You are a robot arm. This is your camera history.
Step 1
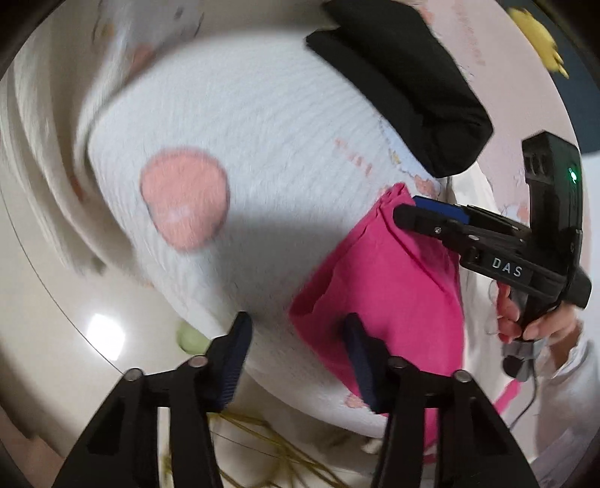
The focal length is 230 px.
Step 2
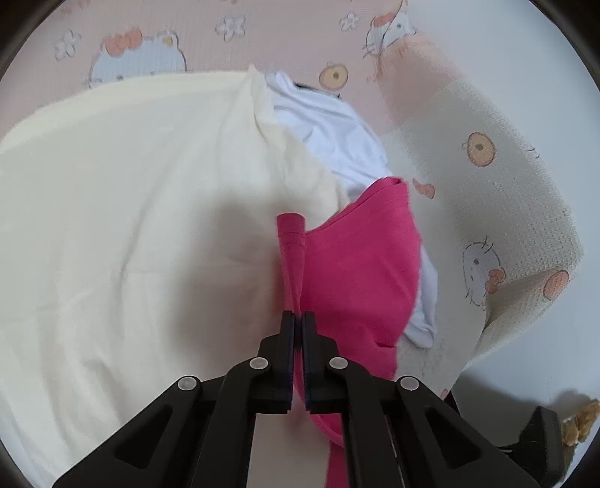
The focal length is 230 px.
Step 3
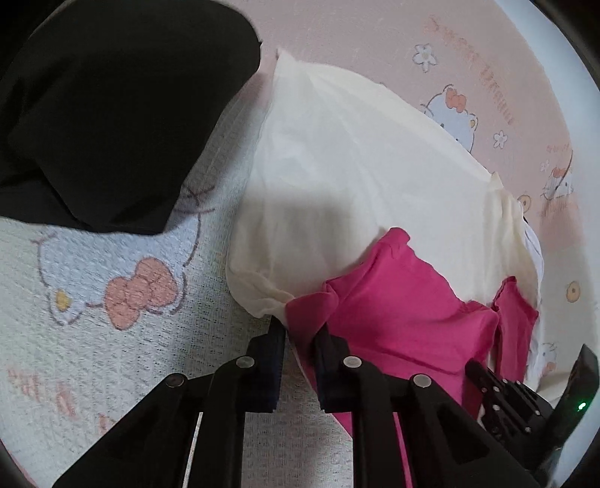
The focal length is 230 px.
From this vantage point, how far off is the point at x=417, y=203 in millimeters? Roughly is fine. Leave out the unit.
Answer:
198
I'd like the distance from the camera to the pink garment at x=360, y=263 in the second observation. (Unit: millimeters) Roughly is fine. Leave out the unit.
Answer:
159
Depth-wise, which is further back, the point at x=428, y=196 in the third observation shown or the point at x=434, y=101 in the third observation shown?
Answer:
point at x=434, y=101 in the third observation shown
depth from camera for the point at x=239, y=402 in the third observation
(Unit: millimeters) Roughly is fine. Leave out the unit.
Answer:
61
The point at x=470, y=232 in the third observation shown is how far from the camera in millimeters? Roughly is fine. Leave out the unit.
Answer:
241
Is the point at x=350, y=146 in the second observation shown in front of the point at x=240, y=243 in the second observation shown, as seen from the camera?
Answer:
No.
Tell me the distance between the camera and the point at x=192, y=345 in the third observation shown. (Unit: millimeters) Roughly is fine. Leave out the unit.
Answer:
107
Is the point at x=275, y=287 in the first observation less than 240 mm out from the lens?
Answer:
Yes.
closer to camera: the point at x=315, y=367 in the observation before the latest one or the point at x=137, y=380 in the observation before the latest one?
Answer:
point at x=315, y=367 in the observation before the latest one
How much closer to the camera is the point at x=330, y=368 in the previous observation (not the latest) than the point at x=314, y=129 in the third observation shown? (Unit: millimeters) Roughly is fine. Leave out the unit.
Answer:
99
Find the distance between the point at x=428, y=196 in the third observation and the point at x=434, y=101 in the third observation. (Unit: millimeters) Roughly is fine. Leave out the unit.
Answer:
259
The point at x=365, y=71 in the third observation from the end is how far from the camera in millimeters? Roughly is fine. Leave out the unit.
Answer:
179
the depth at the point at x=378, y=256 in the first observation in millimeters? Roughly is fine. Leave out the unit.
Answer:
153
